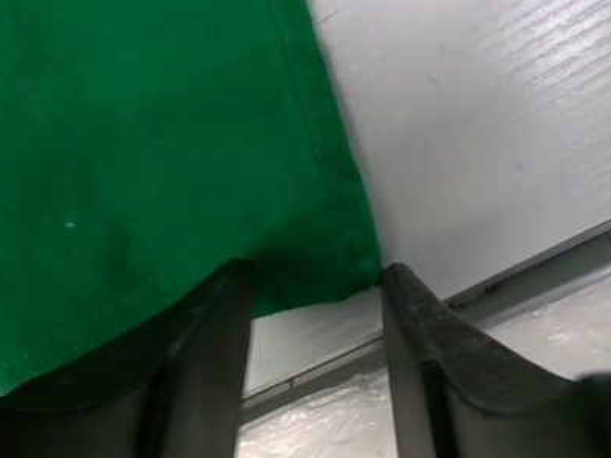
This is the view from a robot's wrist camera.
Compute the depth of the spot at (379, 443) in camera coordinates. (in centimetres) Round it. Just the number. 17
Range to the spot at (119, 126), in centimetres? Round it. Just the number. 14
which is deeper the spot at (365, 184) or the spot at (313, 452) spot at (313, 452)
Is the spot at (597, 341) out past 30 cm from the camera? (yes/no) no
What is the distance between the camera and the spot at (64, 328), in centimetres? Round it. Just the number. 16
